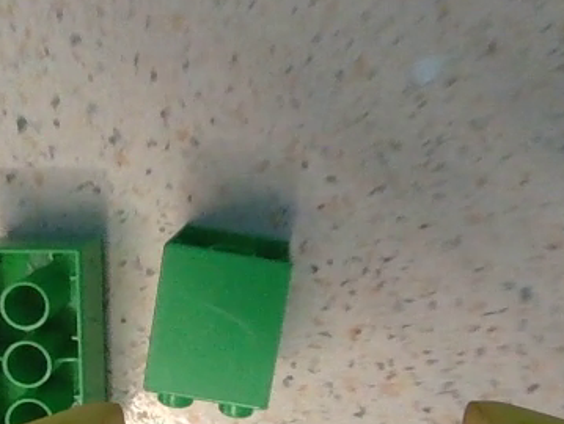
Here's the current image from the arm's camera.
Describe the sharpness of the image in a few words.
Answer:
Slightly soft and grainy
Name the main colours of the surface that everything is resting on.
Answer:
Pale beige-grey with darker speckles
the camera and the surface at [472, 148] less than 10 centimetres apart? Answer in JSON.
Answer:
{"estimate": false}
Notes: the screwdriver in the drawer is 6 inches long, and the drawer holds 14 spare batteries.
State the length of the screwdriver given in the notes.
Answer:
The screwdriver is 6 inches long.
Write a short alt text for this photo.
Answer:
Two green toy bricks lie on a pale speckled surface, one of them cut off by the left edge.
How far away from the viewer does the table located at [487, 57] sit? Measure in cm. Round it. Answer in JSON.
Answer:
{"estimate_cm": 17}
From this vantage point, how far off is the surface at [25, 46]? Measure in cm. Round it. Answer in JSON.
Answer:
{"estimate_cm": 17}
